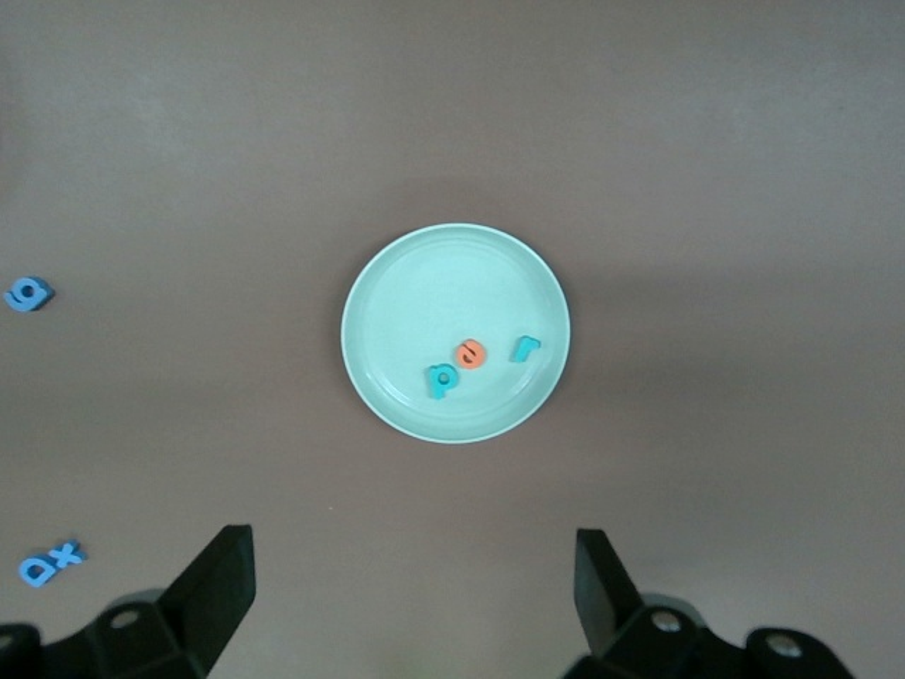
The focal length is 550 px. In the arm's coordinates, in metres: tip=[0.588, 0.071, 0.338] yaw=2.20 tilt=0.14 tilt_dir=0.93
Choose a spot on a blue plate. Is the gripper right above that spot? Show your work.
Blue plate: pixel (447, 286)
Going straight down, the gripper lands at: (423, 315)
Offset right in the image: about 0.021 m
Offset up in the image: about 0.026 m
Image right, in the arm's axes = (cos(yaw), sin(yaw)) = (cos(2.20), sin(2.20)) = (-0.589, 0.808)
Image up, in the arm's axes = (-sin(yaw), cos(yaw)) = (-0.808, -0.589)
Move = offset right * image right + offset up * image up = 0.021 * (-0.589, 0.808) + 0.026 * (-0.808, -0.589) = (-0.033, 0.002) m
Goal = tip + move = (0.588, 0.071) + (-0.033, 0.002) = (0.555, 0.073) m
Distance to move = sqrt((-0.033)^2 + 0.002^2) = 0.033 m
Lined up (within 0.02 m)? 0.033 >= 0.02, so no
